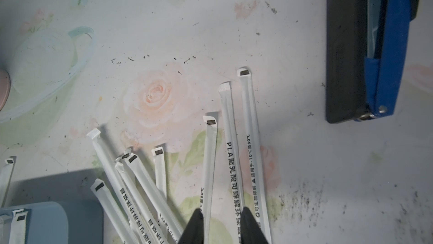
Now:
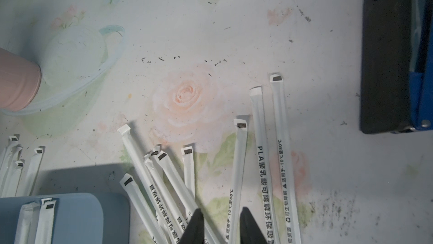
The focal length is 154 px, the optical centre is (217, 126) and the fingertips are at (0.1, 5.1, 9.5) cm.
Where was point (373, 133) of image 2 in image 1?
[337, 122]
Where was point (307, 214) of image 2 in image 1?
[277, 207]
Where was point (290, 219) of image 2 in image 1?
[260, 213]
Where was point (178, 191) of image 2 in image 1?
[149, 193]
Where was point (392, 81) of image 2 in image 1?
[351, 68]
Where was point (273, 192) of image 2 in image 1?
[243, 187]
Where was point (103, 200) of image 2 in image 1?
[72, 208]
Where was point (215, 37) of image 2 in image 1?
[183, 34]
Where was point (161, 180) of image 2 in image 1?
[132, 183]
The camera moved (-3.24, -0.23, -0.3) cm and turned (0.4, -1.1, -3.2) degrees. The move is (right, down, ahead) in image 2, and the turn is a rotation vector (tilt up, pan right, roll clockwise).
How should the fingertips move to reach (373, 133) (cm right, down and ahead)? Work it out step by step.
In image 1: (337, 122)
Lens distortion: small
Without the rotation = (337, 122) rotated by (-0.4, 1.1, 3.2) degrees = (342, 130)
Parallax in x = 342 - 373 = -31 px
Pixels from centre = 342 - 217 = 125 px
Depth = (focal length · move right - pixels from centre · move ahead) / parallax = (154 · (-3.24) - 125 · (-0.3)) / (-31) = (-498.96 - (-37.5)) / (-31) = -461.46 / (-31) = 14.9 cm
Right of the camera = (x - centre x) · depth / focal length = (373 - 217) · 14.9 / 154 = 15.1 cm
Down from the camera = (y - centre y) · depth / focal length = (133 - 126) · 14.9 / 154 = 0.7 cm
Offset = (right, down, depth) - fingertips = (15.1, 0.7, 14.9) - (0.1, 5.1, 9.5) = (15.0, -4.4, 5.4) cm
If I closed now, would that point be between the fingertips? no
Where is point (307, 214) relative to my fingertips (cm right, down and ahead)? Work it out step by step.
In image 1: (277, 207)
Lens distortion: small
Without the rotation = (277, 207) rotated by (-0.4, 1.1, 3.2) degrees = (276, 212)
Parallax in x = 276 - 307 = -31 px
Pixels from centre = 276 - 217 = 59 px
Depth = (focal length · move right - pixels from centre · move ahead) / parallax = (154 · (-3.24) - 59 · (-0.3)) / (-31) = (-498.96 - (-17.7)) / (-31) = -481.26 / (-31) = 15.5 cm
Right of the camera ≈ 9.1 cm
Down from the camera ≈ 8.2 cm
Offset = (right, down, depth) - fingertips = (9.1, 8.2, 15.5) - (0.1, 5.1, 9.5) = (9.0, 3.1, 6.0) cm
If I closed now, would that point be between the fingertips? no
